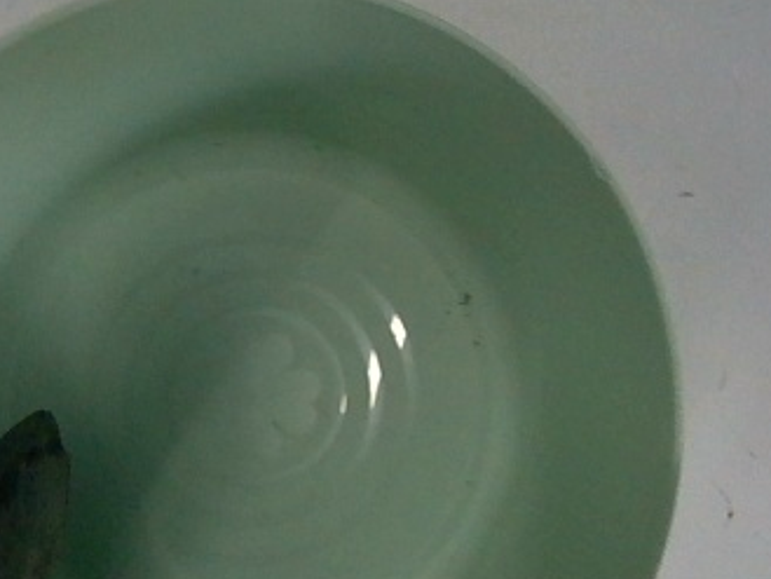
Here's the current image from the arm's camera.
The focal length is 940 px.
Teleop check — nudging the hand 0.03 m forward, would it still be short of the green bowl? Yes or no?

yes

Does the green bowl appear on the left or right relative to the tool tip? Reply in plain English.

The green bowl? left.

